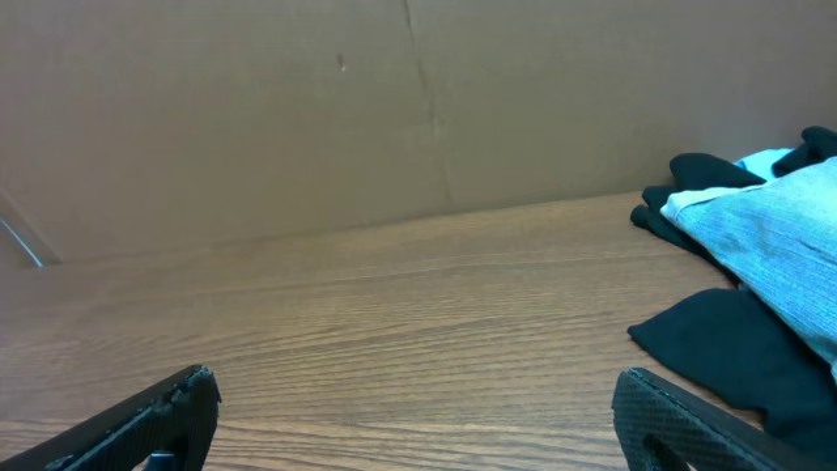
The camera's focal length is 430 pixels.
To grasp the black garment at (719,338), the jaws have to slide right.
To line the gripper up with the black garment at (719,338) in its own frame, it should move 8.7 inches right and 5.0 inches down.
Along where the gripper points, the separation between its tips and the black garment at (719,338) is 7.0 inches.
